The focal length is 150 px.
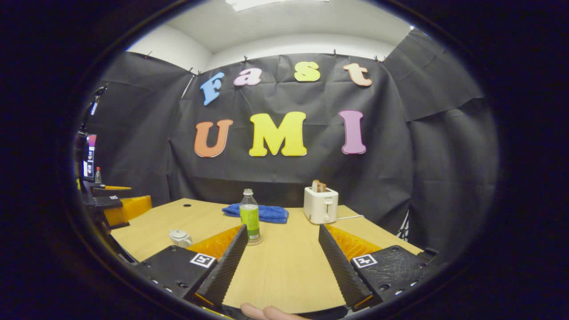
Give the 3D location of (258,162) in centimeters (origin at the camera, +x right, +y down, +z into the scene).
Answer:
(-17.2, -0.6, 86.4)

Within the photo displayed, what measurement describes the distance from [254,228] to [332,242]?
384 millimetres

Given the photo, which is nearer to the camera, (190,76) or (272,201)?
(272,201)

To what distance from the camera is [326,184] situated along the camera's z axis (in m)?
0.802

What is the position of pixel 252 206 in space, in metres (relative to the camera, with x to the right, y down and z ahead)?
(-0.106, 0.151, 0.422)

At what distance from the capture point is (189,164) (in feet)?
3.076

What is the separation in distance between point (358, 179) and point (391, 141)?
0.368 meters

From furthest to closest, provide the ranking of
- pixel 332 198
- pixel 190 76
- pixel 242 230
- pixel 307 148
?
pixel 190 76
pixel 307 148
pixel 332 198
pixel 242 230

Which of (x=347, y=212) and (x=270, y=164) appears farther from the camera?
(x=270, y=164)

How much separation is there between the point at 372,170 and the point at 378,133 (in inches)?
10.44

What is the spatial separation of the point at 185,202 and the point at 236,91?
1.037 m

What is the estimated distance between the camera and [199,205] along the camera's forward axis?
77.3cm

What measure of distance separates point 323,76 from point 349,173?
0.825m

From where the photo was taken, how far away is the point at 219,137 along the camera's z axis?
93.1cm

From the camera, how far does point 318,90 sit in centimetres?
85.9

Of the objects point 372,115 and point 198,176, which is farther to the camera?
point 198,176

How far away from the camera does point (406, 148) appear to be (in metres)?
0.671

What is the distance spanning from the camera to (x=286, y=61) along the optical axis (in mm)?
914

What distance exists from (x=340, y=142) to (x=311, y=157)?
0.641 ft

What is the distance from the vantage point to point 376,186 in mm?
722

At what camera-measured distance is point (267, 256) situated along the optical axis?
340 millimetres

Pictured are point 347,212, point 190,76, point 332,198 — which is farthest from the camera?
point 190,76

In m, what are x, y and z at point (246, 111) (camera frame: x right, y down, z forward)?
(-0.283, -0.419, 0.920)
